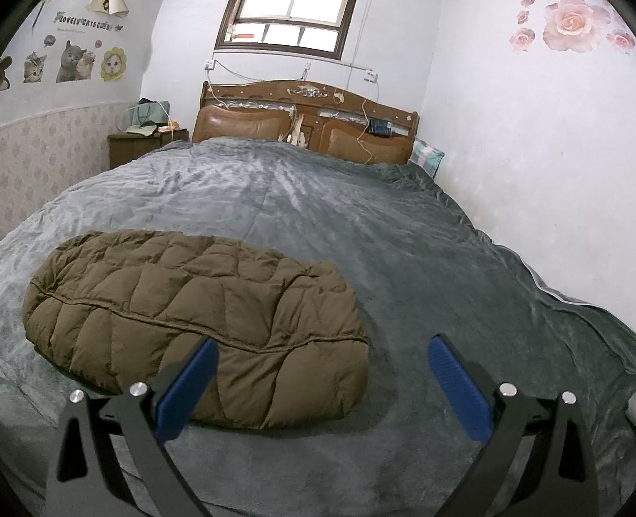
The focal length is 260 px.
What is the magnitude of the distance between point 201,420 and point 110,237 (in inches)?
13.75

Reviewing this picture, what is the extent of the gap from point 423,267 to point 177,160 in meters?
1.316

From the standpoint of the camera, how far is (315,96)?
1.789 metres

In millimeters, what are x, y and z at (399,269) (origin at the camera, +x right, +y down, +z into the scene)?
(206, 28, 624)

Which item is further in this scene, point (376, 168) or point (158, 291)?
point (376, 168)

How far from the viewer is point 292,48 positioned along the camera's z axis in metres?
1.597

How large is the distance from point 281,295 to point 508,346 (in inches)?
19.34

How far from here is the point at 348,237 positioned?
2.420 ft

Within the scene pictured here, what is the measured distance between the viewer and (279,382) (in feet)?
0.787

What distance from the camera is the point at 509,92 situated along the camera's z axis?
2.630ft

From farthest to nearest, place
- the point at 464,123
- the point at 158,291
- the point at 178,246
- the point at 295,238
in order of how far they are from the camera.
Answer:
1. the point at 464,123
2. the point at 295,238
3. the point at 178,246
4. the point at 158,291

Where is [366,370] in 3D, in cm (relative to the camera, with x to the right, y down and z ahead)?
(5.2, 12.2, 25.6)

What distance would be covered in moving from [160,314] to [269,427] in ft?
0.561

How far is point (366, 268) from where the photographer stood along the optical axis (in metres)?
0.599

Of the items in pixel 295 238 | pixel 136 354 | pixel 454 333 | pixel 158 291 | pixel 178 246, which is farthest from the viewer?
pixel 295 238

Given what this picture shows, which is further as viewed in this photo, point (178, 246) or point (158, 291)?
point (178, 246)

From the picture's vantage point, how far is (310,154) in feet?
5.228

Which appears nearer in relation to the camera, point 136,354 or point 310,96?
point 136,354

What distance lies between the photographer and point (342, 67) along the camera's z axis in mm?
1684

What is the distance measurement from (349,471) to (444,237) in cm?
88.1

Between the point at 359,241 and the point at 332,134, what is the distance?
4.739 ft

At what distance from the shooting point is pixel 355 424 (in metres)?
0.260

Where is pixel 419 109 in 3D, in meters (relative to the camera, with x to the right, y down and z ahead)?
(0.890, -1.308, 1.842)
